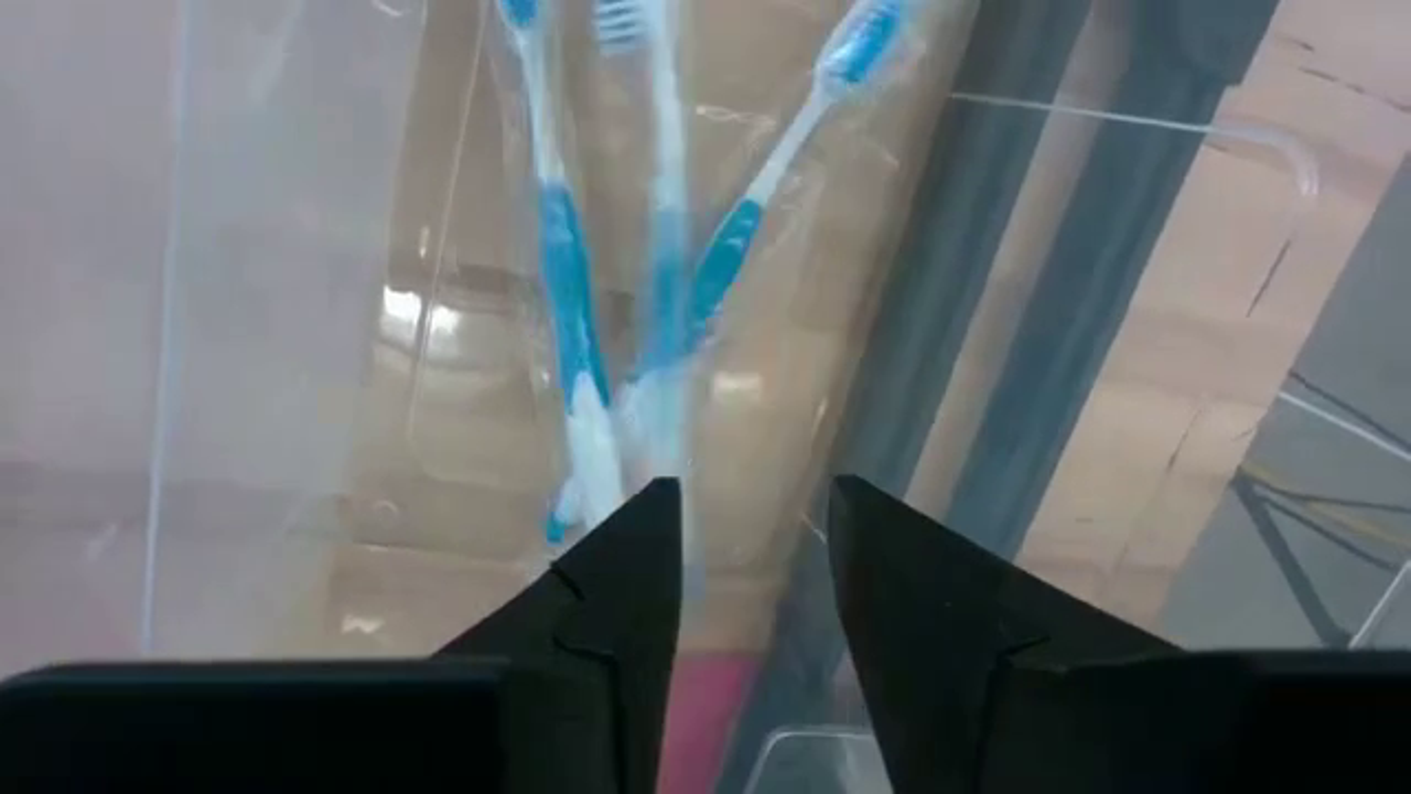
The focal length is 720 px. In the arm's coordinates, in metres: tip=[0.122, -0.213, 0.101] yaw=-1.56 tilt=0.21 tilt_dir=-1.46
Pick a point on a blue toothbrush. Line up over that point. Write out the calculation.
Blue toothbrush: at (596, 462)
Where the gripper would land: (659, 331)
Offset right in the image ~ -0.021 m
Offset up in the image ~ -0.033 m
Image right, in the arm's axes = (cos(yaw), sin(yaw)) = (cos(-1.56), sin(-1.56)) = (0.011, -1.000)
Image up, in the arm's axes = (-sin(yaw), cos(yaw)) = (1.000, 0.011)
Move = offset right * image right + offset up * image up = -0.021 * (0.011, -1.000) + (-0.033) * (1.000, 0.011) = (-0.033, 0.021) m
New position = tip + move = (0.122, -0.213) + (-0.033, 0.021) = (0.089, -0.192) m
Length of the move = sqrt((-0.033)**2 + 0.021**2) = 0.039 m
Lined up before moving (within 0.02 m)? 0.039 >= 0.02, so no
